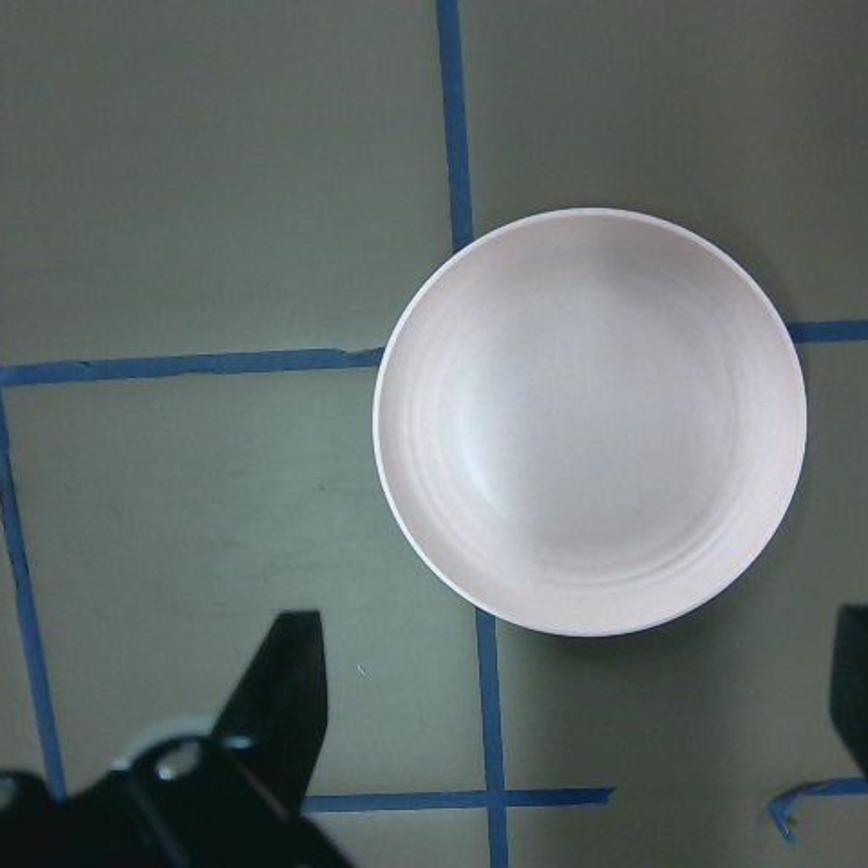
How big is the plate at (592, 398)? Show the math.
Real size ≈ 19.9 cm
Edges: (373, 421), (805, 421)
Size in pixels = 805 − 373 = 432 px
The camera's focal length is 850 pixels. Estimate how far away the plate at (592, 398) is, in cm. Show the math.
Distance from the camera = focal length × real size ÷ size in pixels = 850 × 19.9 ÷ 432 = 39.2 cm
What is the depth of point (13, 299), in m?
0.41
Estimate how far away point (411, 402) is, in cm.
40.3
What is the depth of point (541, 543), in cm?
42.1
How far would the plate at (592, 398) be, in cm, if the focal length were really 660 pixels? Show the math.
Distance from the camera = focal length × real size ÷ size in pixels = 660 × 19.9 ÷ 432 = 30.4 cm
